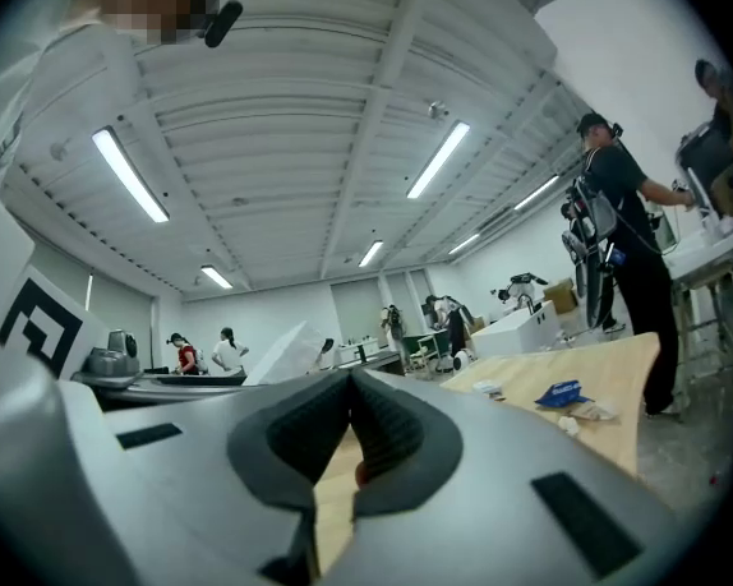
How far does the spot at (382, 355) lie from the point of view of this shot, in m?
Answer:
It's 2.018 m away.
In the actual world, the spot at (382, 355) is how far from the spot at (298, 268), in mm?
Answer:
My estimate is 3286 mm.
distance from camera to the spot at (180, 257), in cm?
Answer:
Depth: 244.3 cm.
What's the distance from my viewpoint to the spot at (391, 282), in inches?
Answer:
Somewhere near 200.3 in.
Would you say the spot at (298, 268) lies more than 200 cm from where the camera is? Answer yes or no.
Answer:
yes
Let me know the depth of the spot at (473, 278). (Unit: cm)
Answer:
Somewhere near 489.3 cm.
